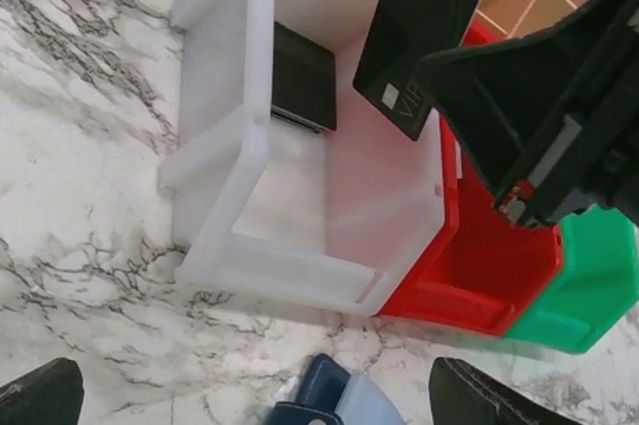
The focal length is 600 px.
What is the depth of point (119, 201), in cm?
27.7
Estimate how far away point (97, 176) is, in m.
0.272
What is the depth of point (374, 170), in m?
0.334
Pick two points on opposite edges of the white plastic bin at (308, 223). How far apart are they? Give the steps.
Physical size ≈ 13.3 cm
Edges: (178, 123), (440, 144)
Apparent size = √((440 - 178)² + (144 - 123)²) = 263 px
